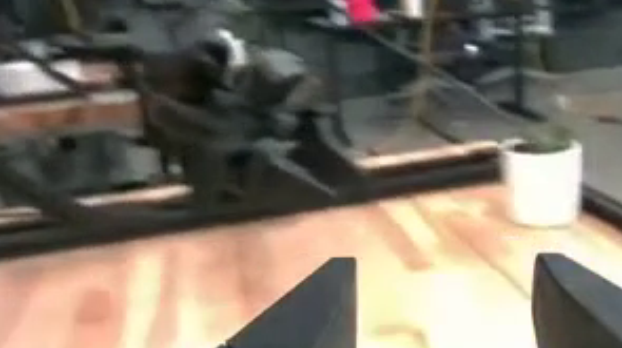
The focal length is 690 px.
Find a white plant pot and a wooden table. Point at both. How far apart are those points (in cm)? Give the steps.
White plant pot: pixel (542, 182), depth: about 67.3 cm
Wooden table: pixel (39, 327), depth: about 55.2 cm
Difference in the image plane: about 44.7 cm
Depth difference = 67.3 - 55.2 = 12.1 cm
Distance = sqrt(difference in the image plane^2 + depth difference^2) = sqrt(44.7^2 + 12.1^2) = 46.3 cm
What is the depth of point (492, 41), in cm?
503.4
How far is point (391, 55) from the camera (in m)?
5.057
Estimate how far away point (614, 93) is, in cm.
529.8
